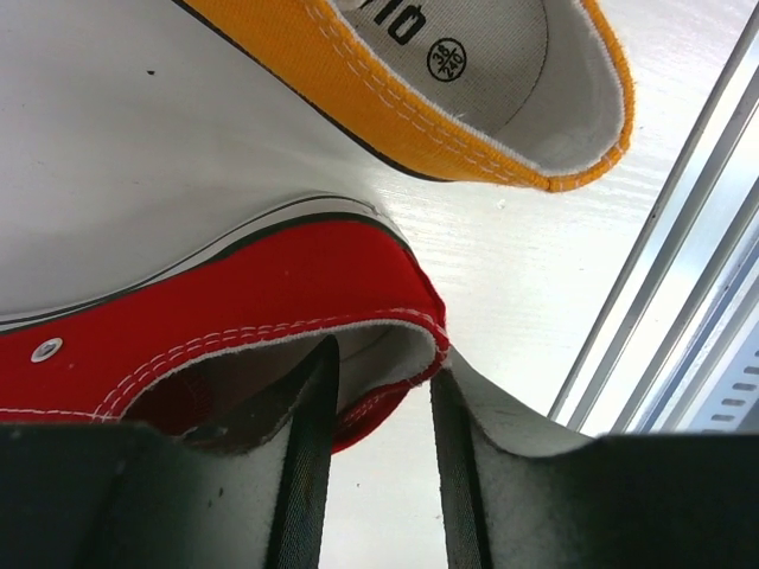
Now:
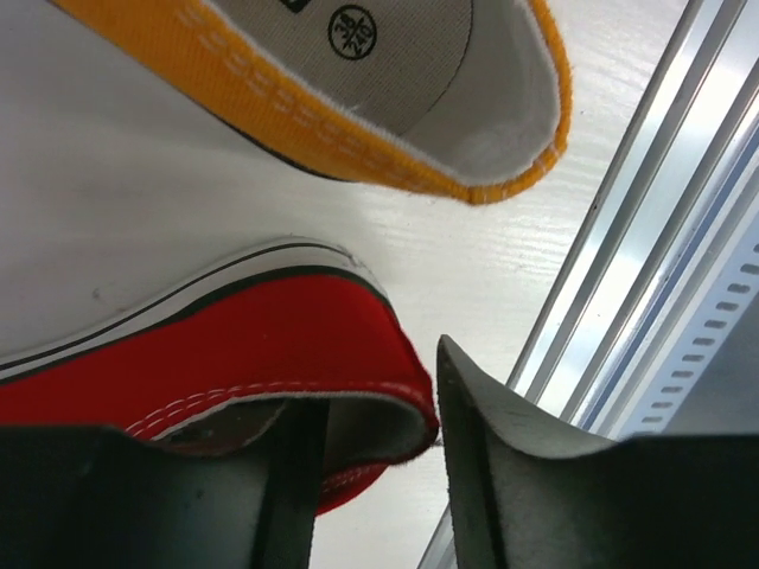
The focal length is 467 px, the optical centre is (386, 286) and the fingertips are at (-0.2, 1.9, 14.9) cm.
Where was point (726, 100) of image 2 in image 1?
out of view
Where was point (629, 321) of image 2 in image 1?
[687, 329]
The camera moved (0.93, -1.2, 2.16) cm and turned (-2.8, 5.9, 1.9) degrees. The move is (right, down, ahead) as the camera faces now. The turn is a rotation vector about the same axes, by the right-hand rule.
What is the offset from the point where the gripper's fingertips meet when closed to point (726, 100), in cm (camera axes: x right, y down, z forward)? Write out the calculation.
Same point in image 1: out of view, so can't triangulate
Estimated depth ≈ 17.7 cm
Right of the camera ≈ 13.1 cm
Down from the camera ≈ -7.2 cm
Offset = (right, down, depth) − fingertips = (13.1, -7.2, 17.7) − (-0.2, 1.9, 14.9) = (13.3, -9.1, 2.8) cm
Would closing now pinch that exact spot? no
